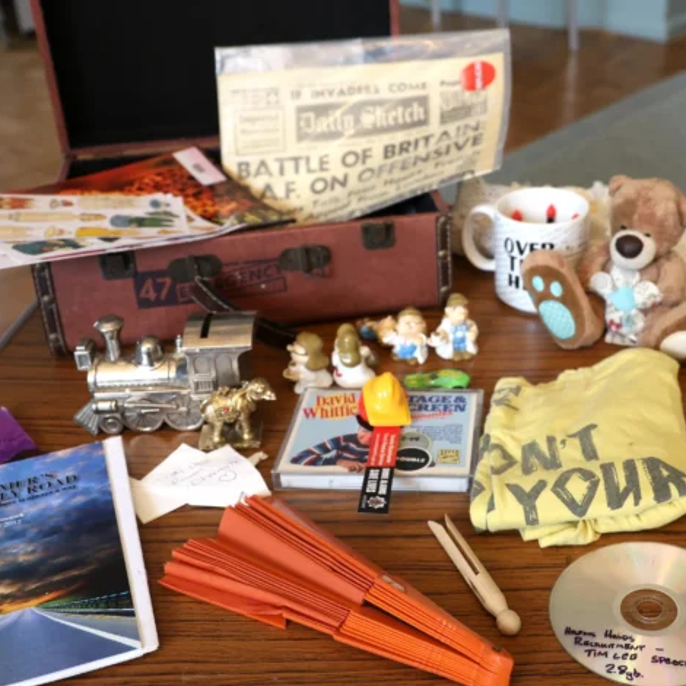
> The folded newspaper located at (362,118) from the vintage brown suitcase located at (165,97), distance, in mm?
306
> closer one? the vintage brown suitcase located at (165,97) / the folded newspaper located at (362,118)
folded newspaper
